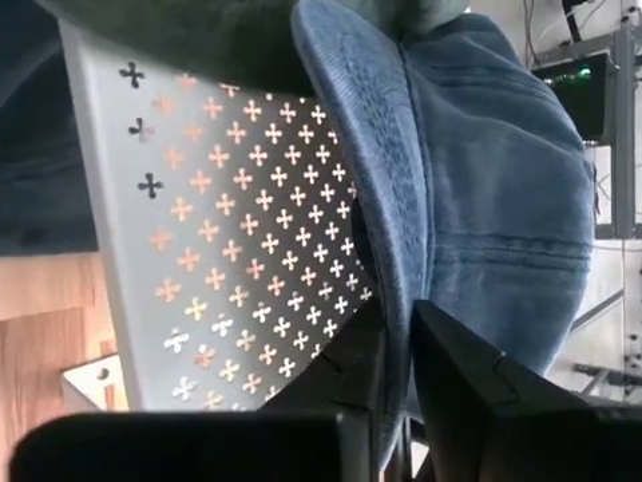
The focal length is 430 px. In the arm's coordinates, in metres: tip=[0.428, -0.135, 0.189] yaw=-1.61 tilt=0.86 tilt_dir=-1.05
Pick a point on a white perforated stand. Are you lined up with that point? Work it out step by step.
White perforated stand: at (218, 228)
Going straight down, the gripper lands at: (282, 302)
Gap right in the picture ≈ -0.023 m
Gap up in the picture ≈ 0.023 m
Picture right, in the arm's axes = (cos(yaw), sin(yaw)) = (cos(-1.61), sin(-1.61)) = (-0.039, -0.999)
Picture up, in the arm's axes = (-sin(yaw), cos(yaw)) = (0.999, -0.039)
Move = gap right * picture right + gap up * picture up = -0.023 * (-0.039, -0.999) + 0.023 * (0.999, -0.039) = (0.024, 0.022) m
Goal = tip + move = (0.428, -0.135) + (0.024, 0.022) = (0.452, -0.113) m
Distance to move = sqrt(0.024^2 + 0.022^2) = 0.033 m
Lined up (within 0.02 m)? 0.033 >= 0.02, so no
